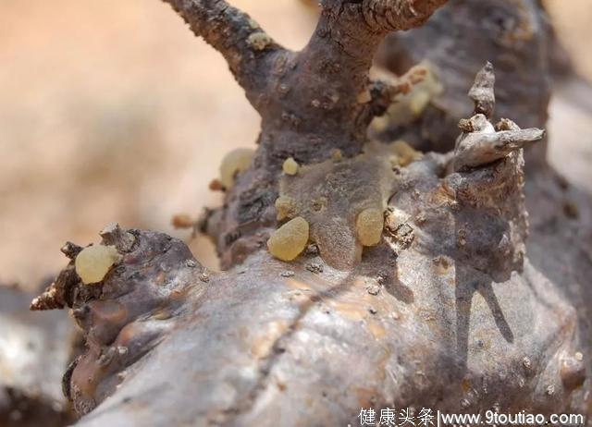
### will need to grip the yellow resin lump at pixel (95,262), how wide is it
1.1 centimetres

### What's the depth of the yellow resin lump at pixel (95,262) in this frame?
25.1 centimetres

